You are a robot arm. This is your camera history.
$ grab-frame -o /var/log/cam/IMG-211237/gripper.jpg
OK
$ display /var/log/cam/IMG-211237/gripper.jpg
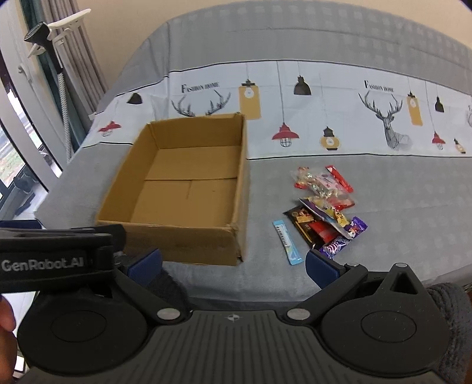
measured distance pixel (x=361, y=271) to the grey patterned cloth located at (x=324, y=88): 26.6 inches
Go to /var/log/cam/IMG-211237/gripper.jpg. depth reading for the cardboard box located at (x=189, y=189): 21.2 inches
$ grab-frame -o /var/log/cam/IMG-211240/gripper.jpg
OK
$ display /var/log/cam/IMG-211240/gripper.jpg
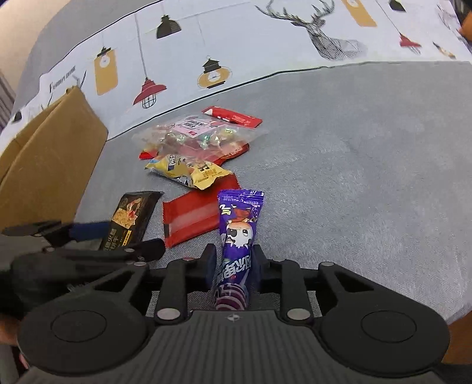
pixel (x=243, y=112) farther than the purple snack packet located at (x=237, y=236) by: 6.1 inches
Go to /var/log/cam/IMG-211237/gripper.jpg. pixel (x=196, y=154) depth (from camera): 24.0 inches
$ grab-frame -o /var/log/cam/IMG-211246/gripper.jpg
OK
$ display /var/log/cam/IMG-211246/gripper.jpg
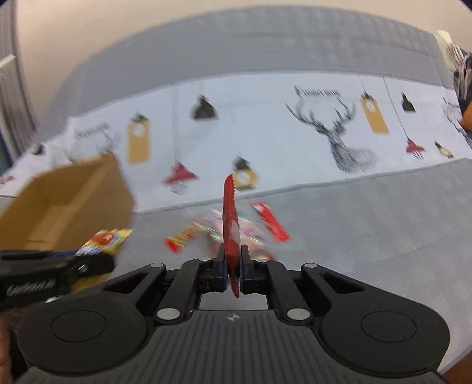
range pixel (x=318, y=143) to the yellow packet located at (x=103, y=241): 17.9 inches
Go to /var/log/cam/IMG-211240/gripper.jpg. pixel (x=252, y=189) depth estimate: 8.3 inches
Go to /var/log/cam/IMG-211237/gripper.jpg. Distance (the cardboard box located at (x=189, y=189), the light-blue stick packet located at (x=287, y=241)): 10.6 inches
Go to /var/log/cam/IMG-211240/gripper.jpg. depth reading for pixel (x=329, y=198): 7.1 inches
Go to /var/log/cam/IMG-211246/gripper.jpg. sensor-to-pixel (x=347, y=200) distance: 14.8 inches
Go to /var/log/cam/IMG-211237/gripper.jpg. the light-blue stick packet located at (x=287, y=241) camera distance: 17.3 inches
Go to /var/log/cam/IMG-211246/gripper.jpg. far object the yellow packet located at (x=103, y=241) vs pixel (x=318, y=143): pixel (x=318, y=143)
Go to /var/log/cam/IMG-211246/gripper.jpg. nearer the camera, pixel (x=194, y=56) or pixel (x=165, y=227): pixel (x=165, y=227)
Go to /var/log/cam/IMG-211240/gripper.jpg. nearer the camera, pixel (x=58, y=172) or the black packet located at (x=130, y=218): the black packet located at (x=130, y=218)
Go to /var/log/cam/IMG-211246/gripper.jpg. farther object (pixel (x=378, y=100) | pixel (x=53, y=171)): pixel (x=378, y=100)
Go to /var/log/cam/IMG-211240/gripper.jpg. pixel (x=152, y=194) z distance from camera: 8.9 inches
